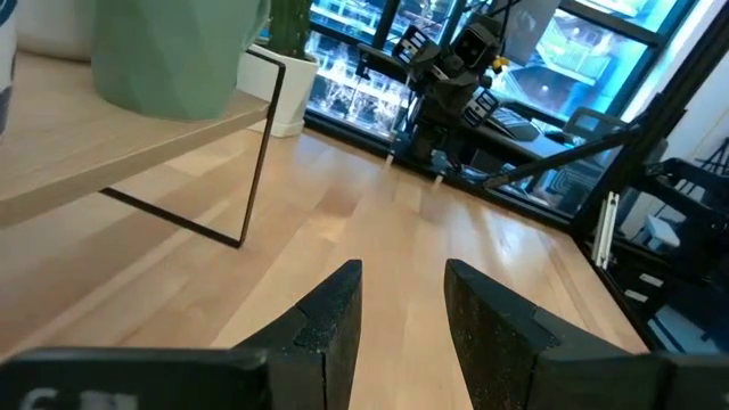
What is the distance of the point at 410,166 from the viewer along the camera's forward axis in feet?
2.506

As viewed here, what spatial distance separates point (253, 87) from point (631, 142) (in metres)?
0.700

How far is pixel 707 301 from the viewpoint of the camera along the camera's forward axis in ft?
2.505

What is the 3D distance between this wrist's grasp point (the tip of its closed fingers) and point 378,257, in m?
0.341

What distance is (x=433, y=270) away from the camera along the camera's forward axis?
465 mm

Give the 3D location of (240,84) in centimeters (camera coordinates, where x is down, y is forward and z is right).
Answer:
(-20.9, 61.8, -21.3)

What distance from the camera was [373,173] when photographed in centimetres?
69.1

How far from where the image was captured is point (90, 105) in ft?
0.637

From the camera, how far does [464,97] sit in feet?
1.804

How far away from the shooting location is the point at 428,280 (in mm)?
441

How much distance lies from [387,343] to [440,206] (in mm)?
373

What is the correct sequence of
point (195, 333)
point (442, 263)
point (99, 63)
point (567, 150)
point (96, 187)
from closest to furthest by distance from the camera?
point (96, 187)
point (99, 63)
point (195, 333)
point (442, 263)
point (567, 150)

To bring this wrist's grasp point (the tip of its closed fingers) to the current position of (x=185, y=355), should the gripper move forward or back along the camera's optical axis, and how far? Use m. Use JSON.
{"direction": "back", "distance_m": 0.074}

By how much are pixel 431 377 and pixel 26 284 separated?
0.312 meters

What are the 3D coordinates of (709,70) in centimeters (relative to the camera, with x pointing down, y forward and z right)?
(-23.2, 60.9, 56.9)

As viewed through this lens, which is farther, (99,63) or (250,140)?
(250,140)

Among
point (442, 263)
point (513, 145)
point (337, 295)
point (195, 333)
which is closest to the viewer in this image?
point (337, 295)

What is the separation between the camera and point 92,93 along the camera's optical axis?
20.6 centimetres

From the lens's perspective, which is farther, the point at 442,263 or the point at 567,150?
the point at 567,150

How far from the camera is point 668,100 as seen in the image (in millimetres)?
645

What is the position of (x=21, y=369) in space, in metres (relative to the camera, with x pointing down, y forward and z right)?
(0.016, 0.036, -0.034)

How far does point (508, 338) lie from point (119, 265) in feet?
1.068

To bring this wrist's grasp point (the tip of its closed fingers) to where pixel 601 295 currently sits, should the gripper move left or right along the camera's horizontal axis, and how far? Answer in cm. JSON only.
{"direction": "right", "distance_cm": 36.1}

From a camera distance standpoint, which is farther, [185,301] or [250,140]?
[250,140]

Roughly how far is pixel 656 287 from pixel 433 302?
0.691 m

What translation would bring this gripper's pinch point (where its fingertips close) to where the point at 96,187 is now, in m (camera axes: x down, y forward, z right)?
(-0.028, 0.044, -0.125)

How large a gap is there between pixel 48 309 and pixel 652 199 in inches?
44.30
